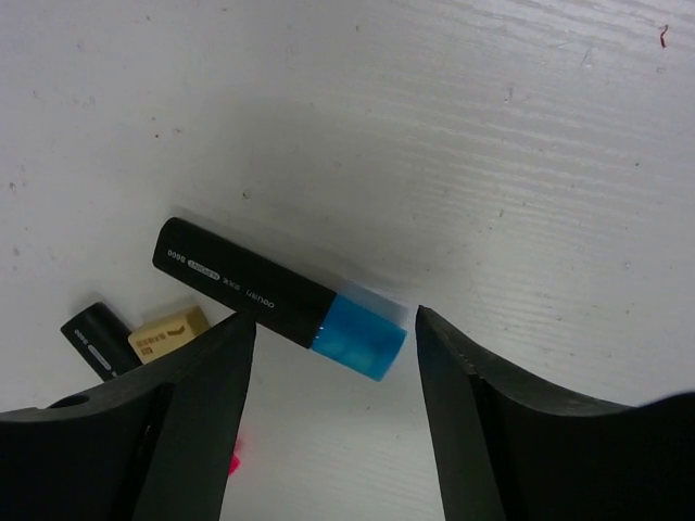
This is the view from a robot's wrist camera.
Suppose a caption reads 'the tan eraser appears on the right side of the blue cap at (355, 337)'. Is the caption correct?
no

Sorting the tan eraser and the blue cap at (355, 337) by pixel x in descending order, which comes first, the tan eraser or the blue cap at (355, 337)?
the blue cap

